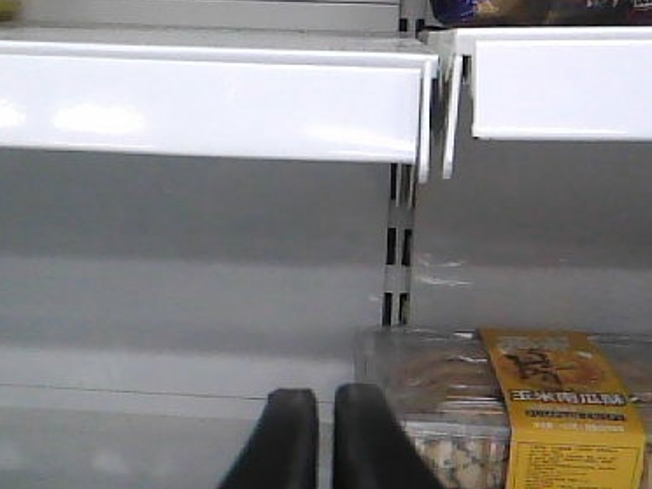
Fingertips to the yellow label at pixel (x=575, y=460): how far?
40.1 cm.
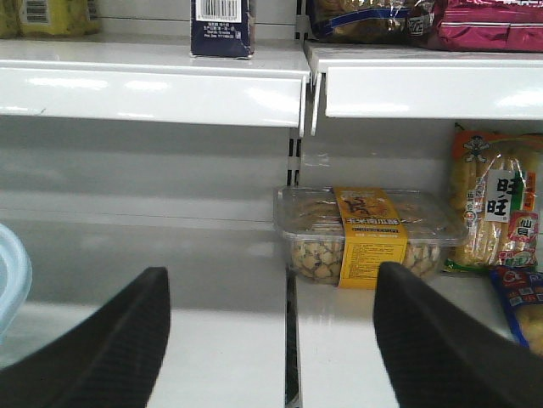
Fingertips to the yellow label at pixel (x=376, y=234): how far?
39.8 cm.
